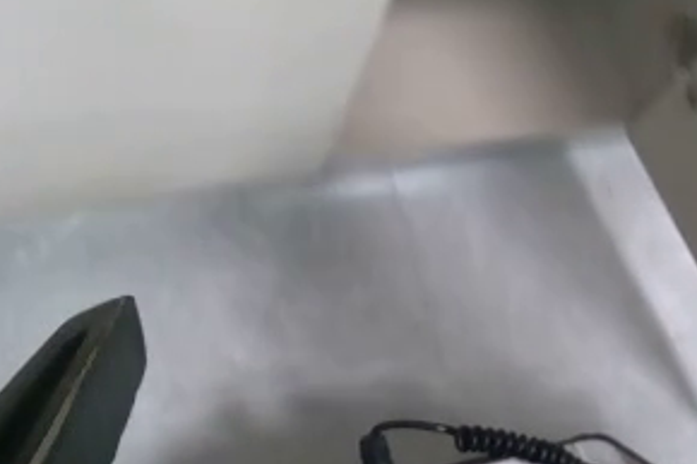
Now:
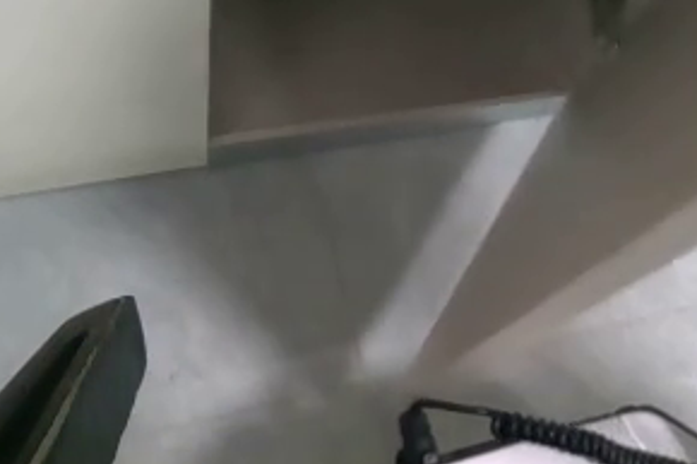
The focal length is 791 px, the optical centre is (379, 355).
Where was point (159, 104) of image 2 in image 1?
[304, 116]
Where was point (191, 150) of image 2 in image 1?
[307, 159]
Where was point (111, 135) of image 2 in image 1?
[252, 143]
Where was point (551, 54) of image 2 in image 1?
[624, 86]
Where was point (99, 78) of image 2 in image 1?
[267, 89]
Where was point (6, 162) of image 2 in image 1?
[154, 164]
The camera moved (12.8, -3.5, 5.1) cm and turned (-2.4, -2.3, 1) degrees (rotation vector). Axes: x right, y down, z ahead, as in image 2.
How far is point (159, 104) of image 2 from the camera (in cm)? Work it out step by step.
Same point in image 1: (304, 116)
Lens distortion: small
Corrected for the turn = (304, 116) rotated by (2.4, 2.3, -1) degrees = (331, 81)
Shift in x = 331 − 159 = 172 px
Pixels from centre = 331 − 379 = -48 px
Depth = (focal length × move right − pixels from centre × move ahead) / shift = (791 × 12.8 − (-48) × 5.1) / 172 = (10124.8 − (-244.8)) / 172 = 10369.6 / 172 = 60.3 cm
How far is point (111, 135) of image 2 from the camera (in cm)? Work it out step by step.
Same point in image 1: (252, 143)
Lens distortion: small
Corrected for the turn = (252, 143) rotated by (2.4, 2.3, -1) degrees = (279, 110)
Shift in x = 279 − 111 = 168 px
Pixels from centre = 279 − 379 = -100 px
Depth = (focal length × move right − pixels from centre × move ahead) / shift = (791 × 12.8 − (-100) × 5.1) / 168 = (10124.8 − (-510)) / 168 = 10634.8 / 168 = 63.3 cm
